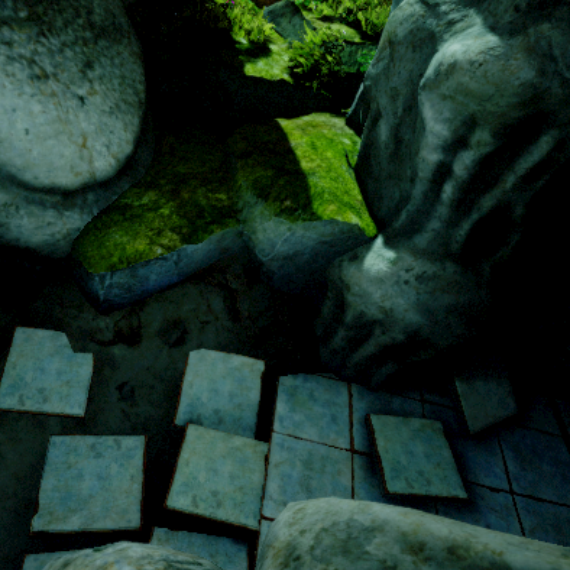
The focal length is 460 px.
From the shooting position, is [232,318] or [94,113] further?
[232,318]

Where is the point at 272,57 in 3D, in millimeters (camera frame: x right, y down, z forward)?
(-212, -3413, 6961)

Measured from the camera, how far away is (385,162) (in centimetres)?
473

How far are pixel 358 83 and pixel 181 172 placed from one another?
141 inches

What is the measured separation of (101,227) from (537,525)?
4.86 meters

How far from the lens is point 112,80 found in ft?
13.9

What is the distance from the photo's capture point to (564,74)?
11.2 ft

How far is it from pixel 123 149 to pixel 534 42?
3.36 metres

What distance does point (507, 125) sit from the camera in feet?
12.0

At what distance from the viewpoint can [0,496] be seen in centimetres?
360

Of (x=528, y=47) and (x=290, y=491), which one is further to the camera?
(x=290, y=491)

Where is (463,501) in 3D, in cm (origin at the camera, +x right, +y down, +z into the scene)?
(160, 196, 436)

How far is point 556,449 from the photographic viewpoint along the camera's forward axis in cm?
520

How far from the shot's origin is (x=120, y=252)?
155 inches

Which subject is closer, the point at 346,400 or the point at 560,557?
the point at 560,557

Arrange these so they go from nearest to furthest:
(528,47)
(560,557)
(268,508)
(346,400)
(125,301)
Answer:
(560,557) < (528,47) < (268,508) < (125,301) < (346,400)

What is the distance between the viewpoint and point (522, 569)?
0.90m

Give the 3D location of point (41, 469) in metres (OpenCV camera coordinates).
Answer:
(-2.11, 1.59, 3.80)

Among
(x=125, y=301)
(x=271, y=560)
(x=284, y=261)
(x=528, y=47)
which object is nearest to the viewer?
(x=271, y=560)

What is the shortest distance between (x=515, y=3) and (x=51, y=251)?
419 cm

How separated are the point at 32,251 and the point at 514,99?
159 inches

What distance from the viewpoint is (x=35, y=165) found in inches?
141

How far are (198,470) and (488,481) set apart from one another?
111 inches
